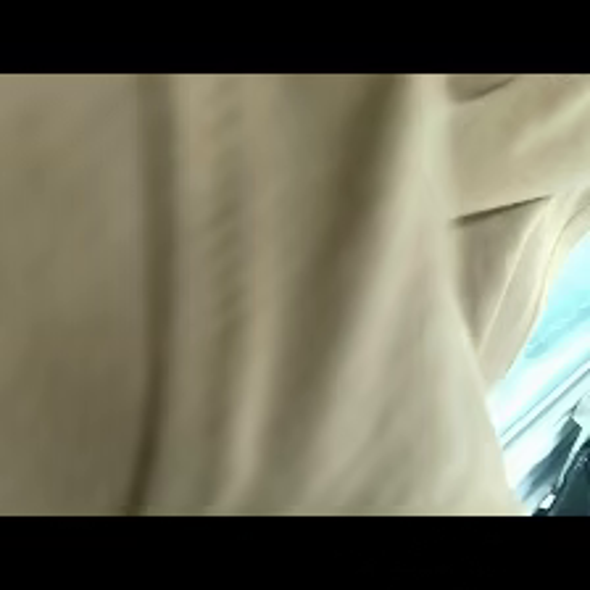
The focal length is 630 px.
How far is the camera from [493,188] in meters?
0.205

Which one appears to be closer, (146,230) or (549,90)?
(146,230)

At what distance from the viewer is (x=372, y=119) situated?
0.152m

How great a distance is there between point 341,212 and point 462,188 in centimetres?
5.4

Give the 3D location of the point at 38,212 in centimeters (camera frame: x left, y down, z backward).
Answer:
(4.0, -1.6, -10.8)

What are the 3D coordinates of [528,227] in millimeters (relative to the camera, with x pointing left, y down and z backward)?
(-92, -28, -230)

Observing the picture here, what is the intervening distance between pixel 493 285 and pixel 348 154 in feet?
0.329

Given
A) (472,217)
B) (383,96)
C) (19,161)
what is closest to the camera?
(19,161)

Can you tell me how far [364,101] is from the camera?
0.482 feet

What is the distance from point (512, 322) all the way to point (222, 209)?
16.9 cm

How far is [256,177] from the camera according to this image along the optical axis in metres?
0.136

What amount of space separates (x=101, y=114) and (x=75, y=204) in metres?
0.016

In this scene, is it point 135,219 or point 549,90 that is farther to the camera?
point 549,90

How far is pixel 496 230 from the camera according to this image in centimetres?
22.0

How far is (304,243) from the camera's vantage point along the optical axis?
0.158 metres

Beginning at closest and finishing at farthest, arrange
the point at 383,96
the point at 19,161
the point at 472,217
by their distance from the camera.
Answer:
the point at 19,161
the point at 383,96
the point at 472,217

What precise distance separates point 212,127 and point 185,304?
3.9 cm

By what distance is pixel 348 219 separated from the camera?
0.534ft

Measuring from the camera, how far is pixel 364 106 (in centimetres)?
14.8

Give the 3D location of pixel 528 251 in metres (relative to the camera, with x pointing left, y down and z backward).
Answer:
(-0.097, -0.021, -0.242)

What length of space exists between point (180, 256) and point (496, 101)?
109 mm

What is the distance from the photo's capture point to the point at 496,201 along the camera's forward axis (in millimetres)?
210
